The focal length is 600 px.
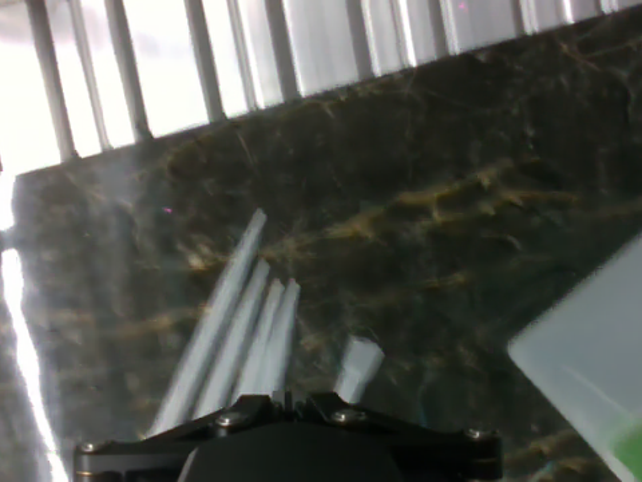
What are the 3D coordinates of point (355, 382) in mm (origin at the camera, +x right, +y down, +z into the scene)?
(18, 73, 313)

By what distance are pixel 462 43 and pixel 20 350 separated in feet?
0.903

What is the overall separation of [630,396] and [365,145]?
163 mm

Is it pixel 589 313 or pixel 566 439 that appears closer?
pixel 589 313

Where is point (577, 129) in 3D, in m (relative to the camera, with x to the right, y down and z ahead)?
(0.125, -0.055, 0.302)

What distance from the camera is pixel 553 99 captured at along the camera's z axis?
0.987ft

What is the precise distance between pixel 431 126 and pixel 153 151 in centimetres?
14.1

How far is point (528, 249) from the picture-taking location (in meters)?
0.307

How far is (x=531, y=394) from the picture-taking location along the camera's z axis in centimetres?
31.2

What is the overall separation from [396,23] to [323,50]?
0.126 feet

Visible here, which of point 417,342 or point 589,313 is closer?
point 589,313

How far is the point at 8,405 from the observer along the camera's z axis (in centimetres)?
31.7

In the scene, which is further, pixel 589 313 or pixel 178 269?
pixel 178 269

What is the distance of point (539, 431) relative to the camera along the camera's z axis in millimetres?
314

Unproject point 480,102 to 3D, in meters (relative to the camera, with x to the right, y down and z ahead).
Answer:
(0.079, -0.068, 0.301)

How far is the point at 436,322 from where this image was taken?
12.21 inches

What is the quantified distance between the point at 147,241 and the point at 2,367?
103 millimetres

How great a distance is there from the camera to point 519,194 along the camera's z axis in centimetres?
30.5

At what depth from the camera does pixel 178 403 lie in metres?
0.314

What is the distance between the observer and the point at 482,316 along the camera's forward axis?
0.309 metres
